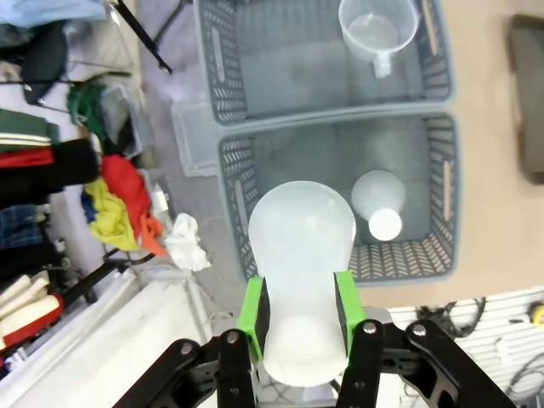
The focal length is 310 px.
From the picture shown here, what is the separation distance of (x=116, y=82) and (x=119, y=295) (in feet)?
3.910

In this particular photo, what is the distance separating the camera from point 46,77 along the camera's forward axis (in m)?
1.129

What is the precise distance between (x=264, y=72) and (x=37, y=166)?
3.166 ft

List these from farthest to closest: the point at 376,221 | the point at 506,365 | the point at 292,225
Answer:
the point at 506,365, the point at 376,221, the point at 292,225

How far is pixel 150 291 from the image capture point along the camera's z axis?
64.73 inches

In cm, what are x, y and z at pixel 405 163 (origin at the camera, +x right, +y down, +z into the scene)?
(20.7, -7.1, 45.1)

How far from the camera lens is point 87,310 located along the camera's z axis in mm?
1416

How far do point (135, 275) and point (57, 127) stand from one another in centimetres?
117.1

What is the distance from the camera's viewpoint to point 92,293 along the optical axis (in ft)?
6.503

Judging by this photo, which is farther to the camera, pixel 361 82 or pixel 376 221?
pixel 361 82

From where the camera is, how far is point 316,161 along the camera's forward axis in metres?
0.485

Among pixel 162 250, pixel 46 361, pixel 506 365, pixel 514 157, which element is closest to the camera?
pixel 514 157

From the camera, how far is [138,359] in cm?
123.4

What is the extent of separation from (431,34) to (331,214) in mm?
312

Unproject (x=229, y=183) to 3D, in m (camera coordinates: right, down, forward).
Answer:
(-0.061, -0.035, 0.417)

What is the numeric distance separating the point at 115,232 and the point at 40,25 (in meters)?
1.185

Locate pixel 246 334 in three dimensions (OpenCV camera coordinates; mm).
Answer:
(-10, 46, 107)

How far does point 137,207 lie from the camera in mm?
1404

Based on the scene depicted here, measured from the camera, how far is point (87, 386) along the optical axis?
3.092 ft

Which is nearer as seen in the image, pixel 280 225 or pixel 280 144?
pixel 280 225

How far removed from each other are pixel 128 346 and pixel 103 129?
107.9 centimetres

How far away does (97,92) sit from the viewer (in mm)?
1374
